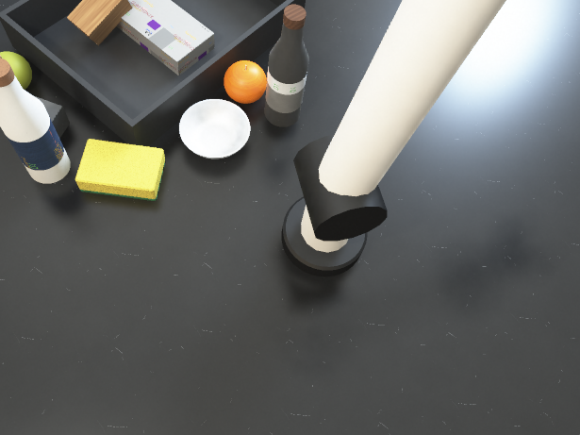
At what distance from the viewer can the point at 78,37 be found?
1024mm

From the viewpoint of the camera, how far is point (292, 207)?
0.885m

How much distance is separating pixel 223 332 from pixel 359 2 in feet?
2.236

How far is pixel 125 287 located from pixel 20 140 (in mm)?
241

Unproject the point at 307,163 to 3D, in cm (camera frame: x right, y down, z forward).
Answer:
(2.3, -6.7, 73.9)

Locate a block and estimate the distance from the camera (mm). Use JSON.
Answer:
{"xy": [100, 11], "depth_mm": 948}

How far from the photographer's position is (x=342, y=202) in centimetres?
70.0

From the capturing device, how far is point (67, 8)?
103.0cm

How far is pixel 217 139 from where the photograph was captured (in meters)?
0.960

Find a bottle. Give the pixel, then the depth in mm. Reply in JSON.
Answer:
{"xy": [26, 125], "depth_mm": 777}

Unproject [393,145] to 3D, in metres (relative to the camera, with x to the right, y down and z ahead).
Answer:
(0.108, -0.075, 0.610)

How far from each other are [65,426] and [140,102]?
0.499m

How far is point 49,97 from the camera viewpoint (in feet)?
3.185

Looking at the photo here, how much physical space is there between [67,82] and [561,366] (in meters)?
0.862

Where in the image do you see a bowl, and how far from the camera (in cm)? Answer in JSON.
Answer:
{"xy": [214, 128], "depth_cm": 96.8}

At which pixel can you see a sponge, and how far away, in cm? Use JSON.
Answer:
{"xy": [121, 170], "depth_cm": 88.6}

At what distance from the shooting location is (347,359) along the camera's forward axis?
0.830 metres

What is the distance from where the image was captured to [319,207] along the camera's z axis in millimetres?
716
